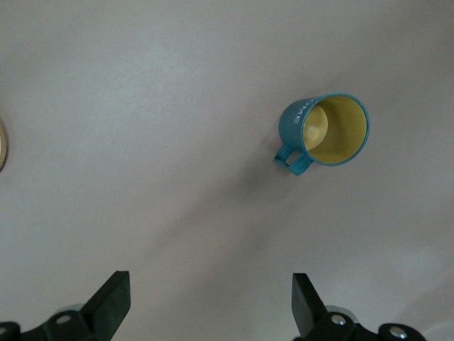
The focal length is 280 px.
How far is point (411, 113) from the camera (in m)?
0.419
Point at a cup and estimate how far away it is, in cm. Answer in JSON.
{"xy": [325, 128], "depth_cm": 40.4}
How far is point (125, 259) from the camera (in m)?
0.408
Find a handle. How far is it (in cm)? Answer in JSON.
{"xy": [299, 167], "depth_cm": 33.2}
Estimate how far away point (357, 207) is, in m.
0.441
